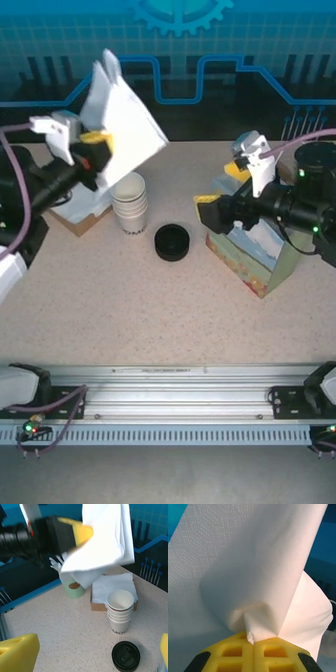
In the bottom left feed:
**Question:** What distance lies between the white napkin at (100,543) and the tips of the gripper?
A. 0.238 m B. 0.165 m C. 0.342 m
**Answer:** B

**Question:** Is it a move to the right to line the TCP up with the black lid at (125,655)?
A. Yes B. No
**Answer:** A

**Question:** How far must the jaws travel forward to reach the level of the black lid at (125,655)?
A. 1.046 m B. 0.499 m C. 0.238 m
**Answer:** C

